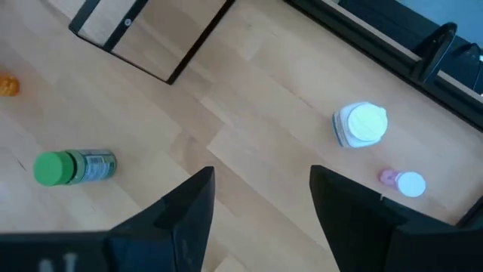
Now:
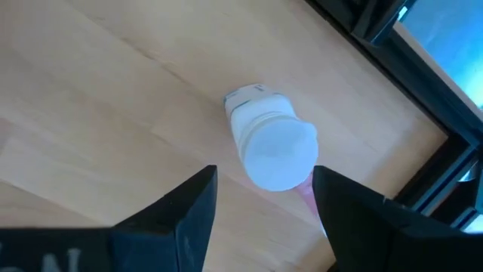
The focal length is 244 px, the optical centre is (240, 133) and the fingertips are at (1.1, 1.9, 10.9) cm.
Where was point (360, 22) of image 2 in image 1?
[414, 72]
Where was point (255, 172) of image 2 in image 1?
[354, 129]
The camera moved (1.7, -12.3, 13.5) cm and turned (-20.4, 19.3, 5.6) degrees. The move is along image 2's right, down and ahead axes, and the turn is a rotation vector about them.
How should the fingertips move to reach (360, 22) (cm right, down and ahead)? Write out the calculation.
In image 1: (414, 72)
Lens distortion: small
Corrected for the turn = (414, 72) rotated by (20.4, -19.3, -5.6) degrees = (318, -28)
Disparity in y = -28 − 22 = -50 px
Pixels from centre = -28 − 133 = -161 px
Depth = (focal length × move down − pixels from centre × move ahead) / disparity = (244 × (-12.3) − (-161) × 13.5) / (-50) = (-3001.2 − (-2173.5)) / (-50) = -827.7 / (-50) = 16.6 cm
Right of the camera ≈ 8.3 cm
Down from the camera ≈ -7.7 cm
Offset = (right, down, depth) − fingertips = (8.3, -7.7, 16.6) − (1.1, 1.9, 10.9) = (7.2, -9.6, 5.7) cm
Between the fingers? no
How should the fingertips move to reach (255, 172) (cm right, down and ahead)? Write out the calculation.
In image 1: (354, 129)
Lens distortion: small
Corrected for the turn = (354, 129) rotated by (20.4, -19.3, -5.6) degrees = (264, 34)
Disparity in y = 34 − 172 = -138 px
Pixels from centre = 34 − 133 = -99 px
Depth = (focal length × move down − pixels from centre × move ahead) / disparity = (244 × (-12.3) − (-99) × 13.5) / (-138) = (-3001.2 − (-1336.5)) / (-138) = -1664.7 / (-138) = 12.1 cm
Right of the camera = (x − centre x) × depth / focal length = (255 − 240) × 12.1 / 244 = 0.7 cm
Down from the camera = (y − centre y) × depth / focal length = (172 − 133) × 12.1 / 244 = 1.9 cm
Offset = (right, down, depth) − fingertips = (0.7, 1.9, 12.1) − (1.1, 1.9, 10.9) = (-0.4, 0.0, 1.2) cm
Between the fingers? maybe
